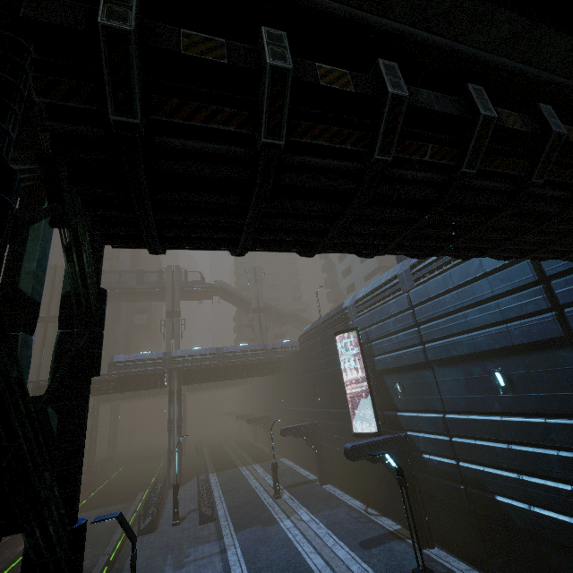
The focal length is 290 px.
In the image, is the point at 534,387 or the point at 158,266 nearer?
the point at 534,387

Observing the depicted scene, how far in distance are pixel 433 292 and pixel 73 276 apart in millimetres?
13753

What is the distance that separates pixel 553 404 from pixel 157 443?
81560 millimetres

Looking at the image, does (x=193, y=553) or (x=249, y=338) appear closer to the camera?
(x=193, y=553)

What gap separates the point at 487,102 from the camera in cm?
358

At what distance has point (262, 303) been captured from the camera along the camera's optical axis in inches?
1996

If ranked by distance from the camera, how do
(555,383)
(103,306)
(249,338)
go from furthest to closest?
(249,338), (555,383), (103,306)

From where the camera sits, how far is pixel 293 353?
3250cm

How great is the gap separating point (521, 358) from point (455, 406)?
3.88 metres

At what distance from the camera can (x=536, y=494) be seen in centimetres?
959

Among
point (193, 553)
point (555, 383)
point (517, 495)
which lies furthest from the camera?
point (193, 553)

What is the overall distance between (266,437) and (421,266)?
41.5 meters

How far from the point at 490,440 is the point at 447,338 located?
414 centimetres

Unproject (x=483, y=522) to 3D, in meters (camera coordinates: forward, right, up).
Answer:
(11.62, 7.97, -9.57)

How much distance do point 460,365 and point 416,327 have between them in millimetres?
2864

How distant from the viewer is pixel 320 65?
120 inches

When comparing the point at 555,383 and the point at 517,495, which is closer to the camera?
the point at 555,383

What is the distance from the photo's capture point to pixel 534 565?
9859mm

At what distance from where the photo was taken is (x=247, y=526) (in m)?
18.6

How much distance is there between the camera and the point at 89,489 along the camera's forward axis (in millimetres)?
37656

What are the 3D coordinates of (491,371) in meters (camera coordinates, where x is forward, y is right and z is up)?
(10.96, 7.86, -3.24)

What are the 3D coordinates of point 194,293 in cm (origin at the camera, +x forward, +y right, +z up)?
(5081, -1628, -119)

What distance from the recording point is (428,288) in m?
13.8
